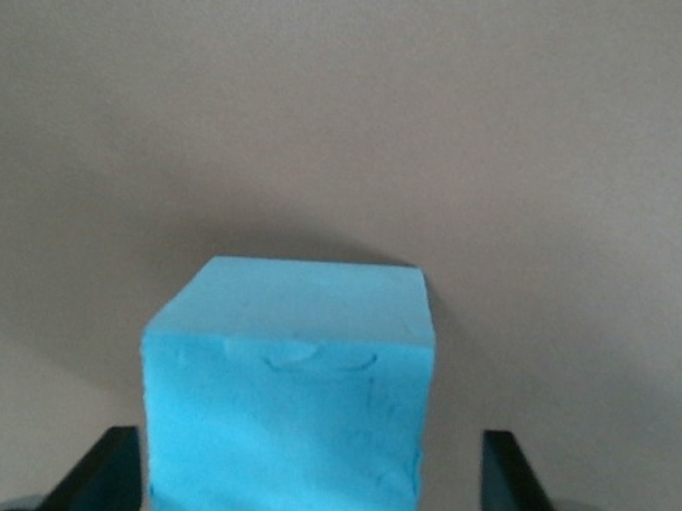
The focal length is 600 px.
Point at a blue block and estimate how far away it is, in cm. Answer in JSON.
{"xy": [288, 370], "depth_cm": 12.3}
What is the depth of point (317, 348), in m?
0.122
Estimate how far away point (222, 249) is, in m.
0.179
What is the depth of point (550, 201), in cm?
17.1
